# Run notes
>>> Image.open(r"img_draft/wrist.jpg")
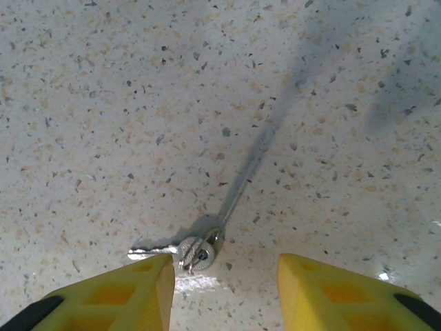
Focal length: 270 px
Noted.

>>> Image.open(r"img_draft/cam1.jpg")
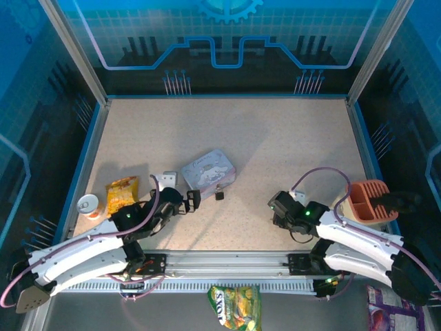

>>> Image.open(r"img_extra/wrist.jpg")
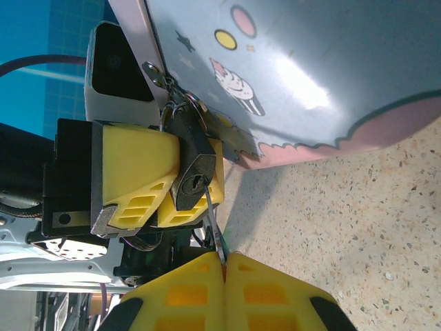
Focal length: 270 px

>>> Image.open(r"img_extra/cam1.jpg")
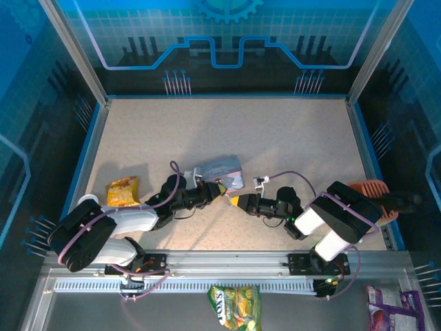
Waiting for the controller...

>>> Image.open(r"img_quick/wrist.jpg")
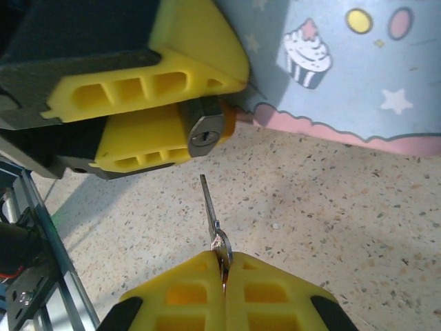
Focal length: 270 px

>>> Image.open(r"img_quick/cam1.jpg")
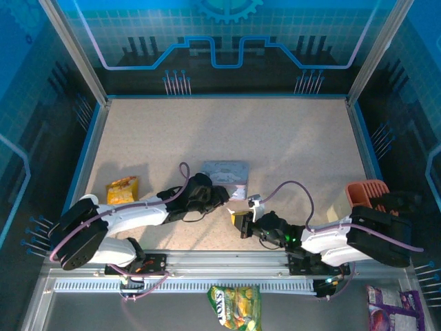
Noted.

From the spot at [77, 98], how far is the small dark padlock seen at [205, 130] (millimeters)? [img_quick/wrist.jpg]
43
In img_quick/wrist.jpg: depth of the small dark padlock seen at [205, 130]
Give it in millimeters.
100
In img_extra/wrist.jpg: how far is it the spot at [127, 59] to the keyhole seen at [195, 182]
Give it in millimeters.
107
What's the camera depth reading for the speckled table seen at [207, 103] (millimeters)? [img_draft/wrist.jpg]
112
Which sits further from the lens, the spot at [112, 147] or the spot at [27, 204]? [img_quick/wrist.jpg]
spot at [27, 204]
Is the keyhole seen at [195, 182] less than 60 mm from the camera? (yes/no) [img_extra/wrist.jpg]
No.
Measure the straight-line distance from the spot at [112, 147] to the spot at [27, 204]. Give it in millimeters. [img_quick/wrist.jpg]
440
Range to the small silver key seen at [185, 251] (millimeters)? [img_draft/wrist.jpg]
119
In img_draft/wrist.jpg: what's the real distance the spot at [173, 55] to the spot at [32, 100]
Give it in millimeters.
70
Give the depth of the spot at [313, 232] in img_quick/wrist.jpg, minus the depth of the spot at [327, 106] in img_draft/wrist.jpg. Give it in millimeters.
37
